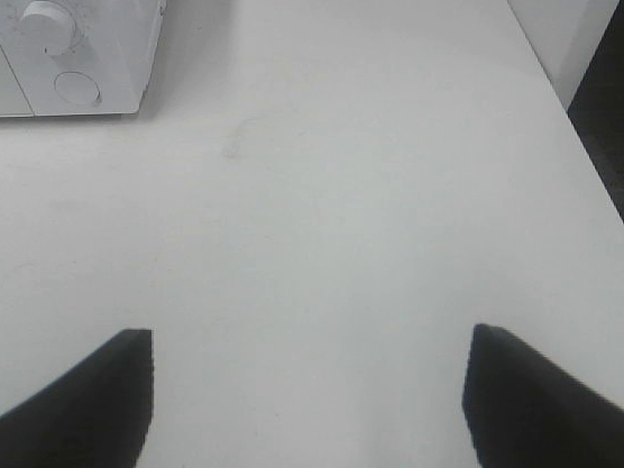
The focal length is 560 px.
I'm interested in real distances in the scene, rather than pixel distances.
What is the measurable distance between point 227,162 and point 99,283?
0.489 feet

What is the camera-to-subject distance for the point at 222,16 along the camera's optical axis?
638 mm

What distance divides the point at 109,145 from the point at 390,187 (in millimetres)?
249

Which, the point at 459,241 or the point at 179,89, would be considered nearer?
the point at 459,241

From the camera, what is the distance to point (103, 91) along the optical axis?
18.53 inches

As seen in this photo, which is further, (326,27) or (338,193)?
(326,27)

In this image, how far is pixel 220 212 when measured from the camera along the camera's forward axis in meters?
0.443

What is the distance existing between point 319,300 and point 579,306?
0.176 m

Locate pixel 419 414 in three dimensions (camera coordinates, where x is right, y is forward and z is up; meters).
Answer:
(0.063, 0.335, -0.107)

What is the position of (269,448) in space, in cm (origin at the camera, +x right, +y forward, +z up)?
(-2.4, 32.3, -12.2)

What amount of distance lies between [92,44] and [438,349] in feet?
1.122

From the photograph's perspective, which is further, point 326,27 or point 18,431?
point 326,27

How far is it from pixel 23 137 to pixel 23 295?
7.09 inches

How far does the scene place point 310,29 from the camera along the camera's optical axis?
2.035 feet

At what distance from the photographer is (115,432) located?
0.319 ft

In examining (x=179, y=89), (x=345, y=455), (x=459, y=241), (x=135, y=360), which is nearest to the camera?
(x=135, y=360)

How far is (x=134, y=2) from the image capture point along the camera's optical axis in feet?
1.564

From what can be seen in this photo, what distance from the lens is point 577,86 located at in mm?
561

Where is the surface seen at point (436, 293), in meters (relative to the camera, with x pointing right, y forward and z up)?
(0.086, 0.392, -0.041)

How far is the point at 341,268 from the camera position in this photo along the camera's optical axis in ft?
1.333

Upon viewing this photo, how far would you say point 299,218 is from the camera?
0.439 m

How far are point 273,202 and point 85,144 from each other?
184 millimetres

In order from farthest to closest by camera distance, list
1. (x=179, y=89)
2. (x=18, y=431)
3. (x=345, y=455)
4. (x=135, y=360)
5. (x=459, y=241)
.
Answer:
(x=179, y=89) → (x=459, y=241) → (x=345, y=455) → (x=135, y=360) → (x=18, y=431)
